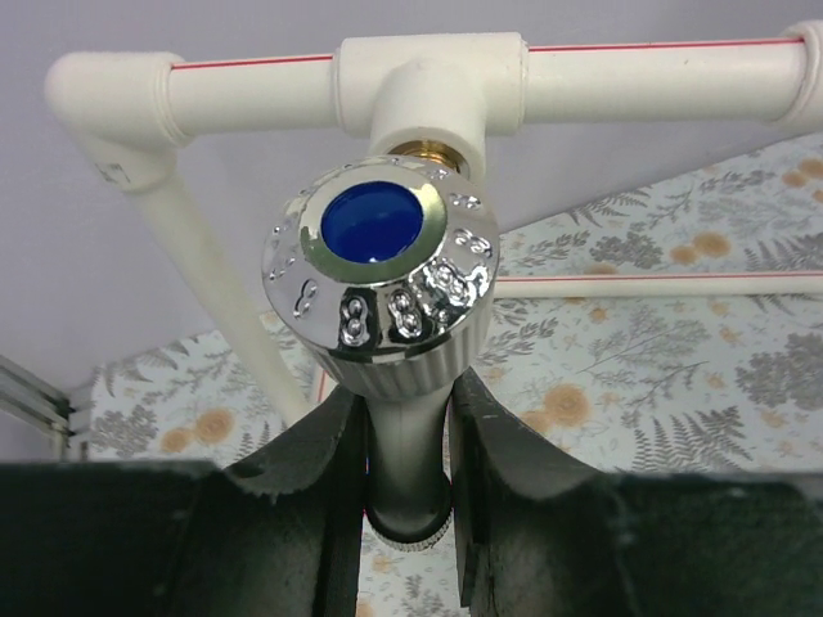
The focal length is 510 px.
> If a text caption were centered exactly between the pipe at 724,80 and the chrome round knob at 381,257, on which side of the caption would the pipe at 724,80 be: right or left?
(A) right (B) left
(A)
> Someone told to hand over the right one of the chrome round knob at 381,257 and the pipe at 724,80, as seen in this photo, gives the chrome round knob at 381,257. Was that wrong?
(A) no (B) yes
(B)
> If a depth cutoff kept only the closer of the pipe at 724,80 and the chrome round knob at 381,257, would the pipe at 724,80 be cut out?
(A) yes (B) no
(A)
